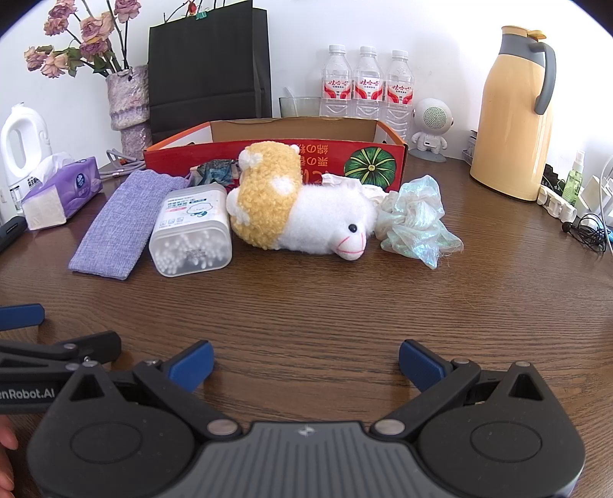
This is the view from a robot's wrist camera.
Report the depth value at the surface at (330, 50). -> 430 mm
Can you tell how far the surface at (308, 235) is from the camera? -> 209 mm
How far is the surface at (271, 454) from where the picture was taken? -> 47 mm
